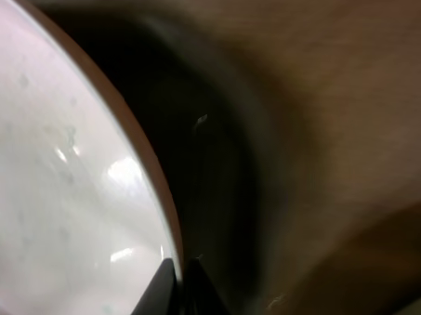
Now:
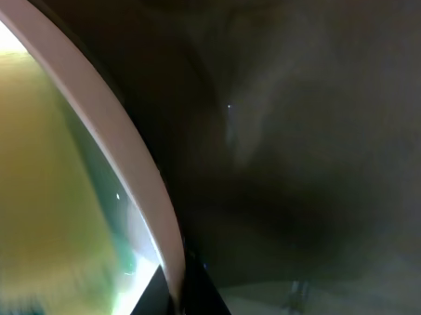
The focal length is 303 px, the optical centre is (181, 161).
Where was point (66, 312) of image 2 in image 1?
out of view
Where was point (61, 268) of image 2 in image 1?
out of view
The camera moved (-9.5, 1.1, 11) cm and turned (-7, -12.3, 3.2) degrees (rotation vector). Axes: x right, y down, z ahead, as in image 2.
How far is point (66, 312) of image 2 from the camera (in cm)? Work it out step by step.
Match in image 1: out of view, so can't triangulate
Depth ~ 12.8 cm
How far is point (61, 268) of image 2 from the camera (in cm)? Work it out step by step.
Match in image 1: out of view, so can't triangulate
Depth ~ 12.2 cm
